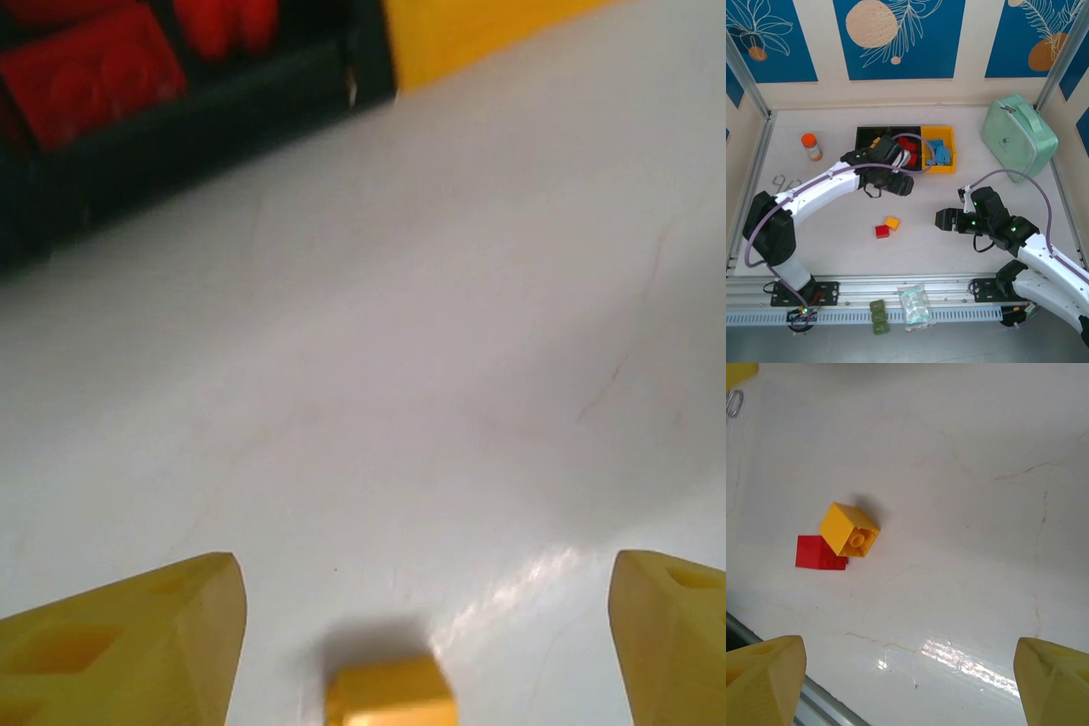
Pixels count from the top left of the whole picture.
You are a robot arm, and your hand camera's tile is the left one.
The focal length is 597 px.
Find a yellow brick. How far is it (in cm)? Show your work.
Position in the image: (390, 693)
Opposite edges: (327, 689), (451, 689)
Size in pixels = 451 - 327 = 124 px
Real size ≈ 4.5 cm
Distance = focal length * real size / size in pixels = 597 * 4.5 / 124 = 21.7 cm
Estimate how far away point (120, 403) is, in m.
0.207
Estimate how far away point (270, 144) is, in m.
0.189
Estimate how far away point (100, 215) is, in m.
0.176
